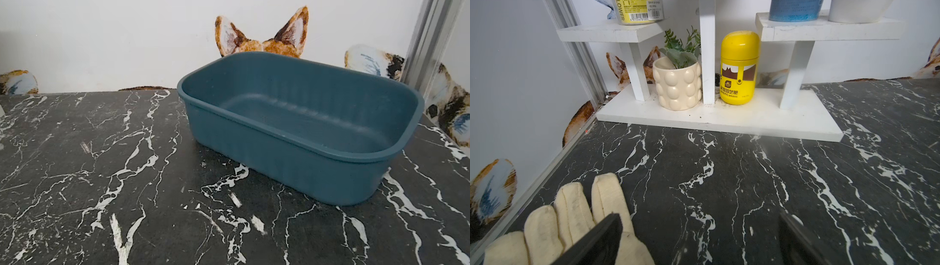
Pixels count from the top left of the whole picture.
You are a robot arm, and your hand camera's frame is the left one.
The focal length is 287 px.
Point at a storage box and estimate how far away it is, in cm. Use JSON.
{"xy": [300, 123], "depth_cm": 38.2}
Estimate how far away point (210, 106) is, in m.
0.293
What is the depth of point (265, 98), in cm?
42.8
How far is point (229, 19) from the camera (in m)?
0.447
